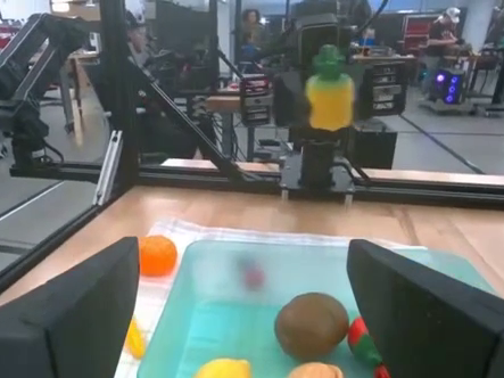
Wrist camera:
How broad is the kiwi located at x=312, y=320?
6.1 cm
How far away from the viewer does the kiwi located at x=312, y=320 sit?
29.9 cm
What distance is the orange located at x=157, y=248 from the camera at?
42.6 cm
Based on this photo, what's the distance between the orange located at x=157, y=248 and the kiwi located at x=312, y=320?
19.6 cm
